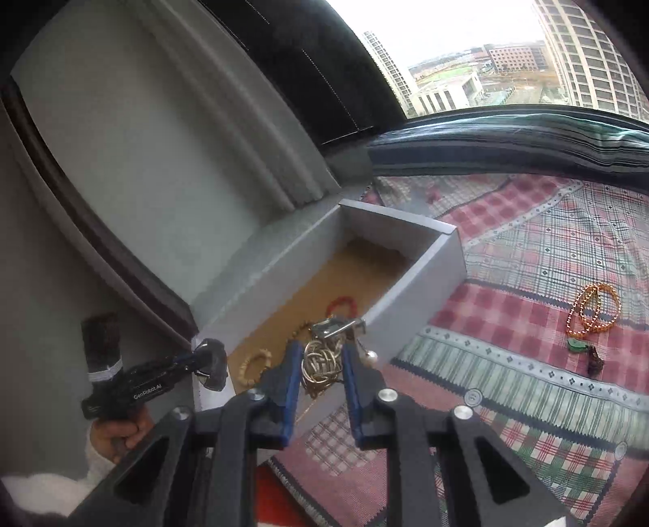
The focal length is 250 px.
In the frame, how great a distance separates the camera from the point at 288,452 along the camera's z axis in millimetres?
312

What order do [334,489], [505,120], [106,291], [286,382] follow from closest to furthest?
1. [286,382]
2. [334,489]
3. [505,120]
4. [106,291]

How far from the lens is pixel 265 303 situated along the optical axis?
22.00 inches

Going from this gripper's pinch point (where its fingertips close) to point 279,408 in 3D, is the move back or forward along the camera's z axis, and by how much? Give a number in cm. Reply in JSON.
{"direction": "back", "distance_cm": 5.7}

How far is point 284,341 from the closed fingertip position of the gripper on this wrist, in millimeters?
378

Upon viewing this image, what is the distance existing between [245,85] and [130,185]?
1.993ft

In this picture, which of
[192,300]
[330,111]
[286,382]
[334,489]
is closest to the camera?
[286,382]

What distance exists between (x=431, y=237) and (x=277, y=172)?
2.446 ft

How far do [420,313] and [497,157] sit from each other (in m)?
0.446

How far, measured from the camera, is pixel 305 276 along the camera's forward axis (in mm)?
580

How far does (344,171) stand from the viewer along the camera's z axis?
2.862 ft

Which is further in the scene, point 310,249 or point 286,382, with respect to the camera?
point 310,249

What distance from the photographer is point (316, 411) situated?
31.2cm

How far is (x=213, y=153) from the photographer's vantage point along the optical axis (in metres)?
0.909

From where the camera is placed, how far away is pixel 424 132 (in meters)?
0.555

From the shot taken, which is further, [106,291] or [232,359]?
[106,291]

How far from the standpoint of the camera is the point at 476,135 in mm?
433

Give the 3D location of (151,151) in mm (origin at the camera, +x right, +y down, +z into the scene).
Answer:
(-707, -538, 762)

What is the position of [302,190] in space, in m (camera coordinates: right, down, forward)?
(-0.069, -0.349, 0.927)

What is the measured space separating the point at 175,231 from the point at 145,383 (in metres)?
0.912

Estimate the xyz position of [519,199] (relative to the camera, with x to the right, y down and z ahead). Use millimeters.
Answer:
(407, -164, 369)

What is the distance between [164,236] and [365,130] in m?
0.916

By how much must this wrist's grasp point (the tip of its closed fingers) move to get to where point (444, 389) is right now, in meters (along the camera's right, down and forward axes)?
(0.156, 0.102, 0.137)

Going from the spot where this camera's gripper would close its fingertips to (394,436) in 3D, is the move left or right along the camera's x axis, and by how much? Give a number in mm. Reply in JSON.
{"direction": "right", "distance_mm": 20}

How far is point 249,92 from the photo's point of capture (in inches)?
25.73

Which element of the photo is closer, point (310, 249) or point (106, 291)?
point (310, 249)

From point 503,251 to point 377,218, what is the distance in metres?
0.244
